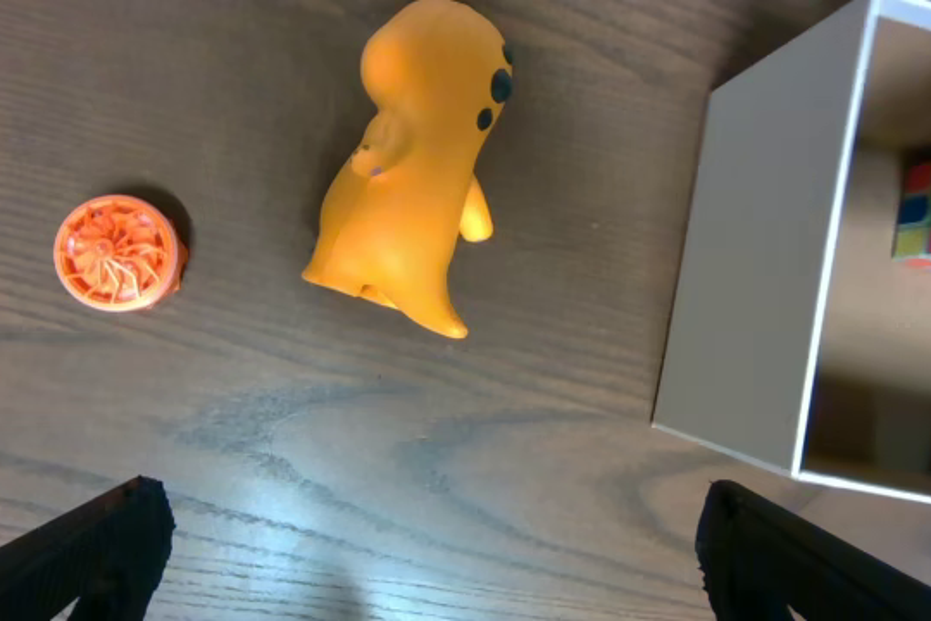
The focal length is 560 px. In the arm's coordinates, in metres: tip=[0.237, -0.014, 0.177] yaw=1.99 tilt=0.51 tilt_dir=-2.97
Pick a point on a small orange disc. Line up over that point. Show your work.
Small orange disc: pixel (121, 256)
Where the gripper would land: (375, 392)
Error right in the picture ≈ -0.113 m
Error up in the picture ≈ 0.063 m
Picture right, in the arm's axes = (cos(yaw), sin(yaw)) = (cos(1.99), sin(1.99)) = (-0.407, 0.913)
Picture up, in the arm's axes = (-sin(yaw), cos(yaw)) = (-0.913, -0.407)
Move = error right × picture right + error up × picture up = -0.113 × (-0.407, 0.913) + 0.063 × (-0.913, -0.407) = (-0.012, -0.129) m
Goal = tip + move = (0.237, -0.014) + (-0.012, -0.129) = (0.225, -0.143) m
Length of the move = √((-0.012)² + (-0.129)²) = 0.130 m
Already lined up (within 0.02 m)? 0.130 ≥ 0.02, so no
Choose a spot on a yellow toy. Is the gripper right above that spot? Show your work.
Yellow toy: pixel (406, 197)
Where the gripper would land: (375, 392)
Error right in the picture ≈ 0.009 m
Error up in the picture ≈ 0.084 m
Picture right, in the arm's axes = (cos(yaw), sin(yaw)) = (cos(1.99), sin(1.99)) = (-0.407, 0.913)
Picture up, in the arm's axes = (-sin(yaw), cos(yaw)) = (-0.913, -0.407)
Move = error right × picture right + error up × picture up = 0.009 × (-0.407, 0.913) + 0.084 × (-0.913, -0.407) = (-0.080, -0.026) m
Goal = tip + move = (0.237, -0.014) + (-0.080, -0.026) = (0.157, -0.040) m
Length of the move = √((-0.080)² + (-0.026)²) = 0.084 m
Lined up (within 0.02 m)? 0.084 ≥ 0.02, so no
